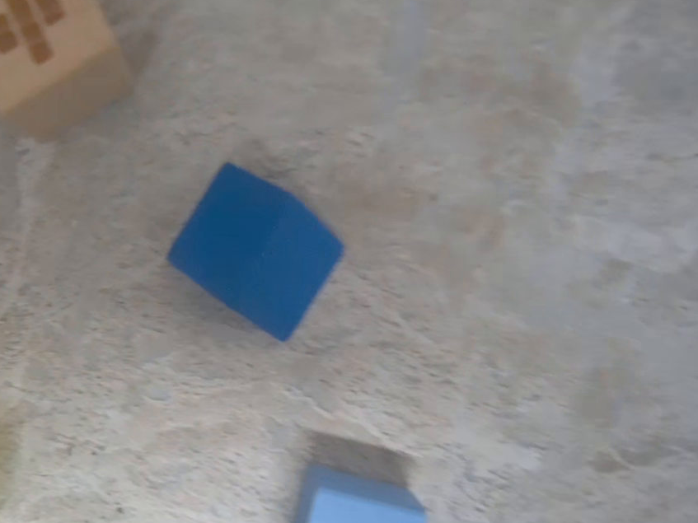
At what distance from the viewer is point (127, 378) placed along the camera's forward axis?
14.0 cm

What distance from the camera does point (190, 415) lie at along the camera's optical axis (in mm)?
145

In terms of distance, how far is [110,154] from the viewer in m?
0.14

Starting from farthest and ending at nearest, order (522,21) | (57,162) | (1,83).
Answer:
(522,21)
(57,162)
(1,83)

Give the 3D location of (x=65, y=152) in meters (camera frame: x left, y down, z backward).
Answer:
(0.075, -0.027, -0.135)

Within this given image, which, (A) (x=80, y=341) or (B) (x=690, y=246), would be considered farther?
(B) (x=690, y=246)

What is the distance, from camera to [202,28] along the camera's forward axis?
0.466 ft

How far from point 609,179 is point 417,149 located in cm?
4.9

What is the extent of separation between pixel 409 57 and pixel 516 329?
0.07 meters

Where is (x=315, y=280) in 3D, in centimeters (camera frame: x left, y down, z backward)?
(1.0, 0.5, -14.8)

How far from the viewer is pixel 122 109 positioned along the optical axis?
138 mm

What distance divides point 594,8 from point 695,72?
0.03m

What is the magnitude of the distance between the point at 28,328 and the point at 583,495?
6.25 inches

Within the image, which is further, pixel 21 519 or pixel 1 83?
pixel 21 519

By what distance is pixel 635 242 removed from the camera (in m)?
0.17

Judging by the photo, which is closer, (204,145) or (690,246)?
(204,145)

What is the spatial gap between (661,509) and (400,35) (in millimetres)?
138

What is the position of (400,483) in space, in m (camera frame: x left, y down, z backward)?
(-0.013, 0.058, -0.159)

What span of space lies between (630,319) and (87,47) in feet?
0.49

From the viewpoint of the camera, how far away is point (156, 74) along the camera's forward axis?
0.14 m

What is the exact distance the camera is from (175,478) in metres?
0.14

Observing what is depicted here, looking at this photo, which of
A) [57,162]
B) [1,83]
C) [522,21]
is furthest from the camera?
[522,21]

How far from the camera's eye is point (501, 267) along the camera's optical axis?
0.531 feet
